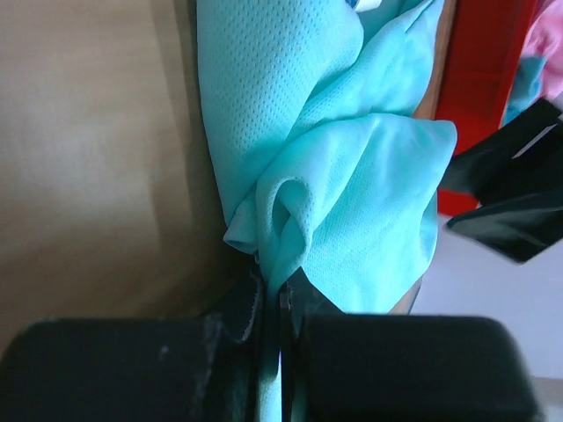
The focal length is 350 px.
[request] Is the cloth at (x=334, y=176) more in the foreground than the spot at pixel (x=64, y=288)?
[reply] nope
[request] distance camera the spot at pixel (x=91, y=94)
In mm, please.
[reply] 74
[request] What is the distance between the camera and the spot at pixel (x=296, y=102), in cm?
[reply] 11.1
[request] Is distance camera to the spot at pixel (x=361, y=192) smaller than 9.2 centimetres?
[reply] nope
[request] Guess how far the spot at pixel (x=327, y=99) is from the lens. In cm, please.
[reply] 13.6
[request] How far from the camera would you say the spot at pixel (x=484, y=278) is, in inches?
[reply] 32.5
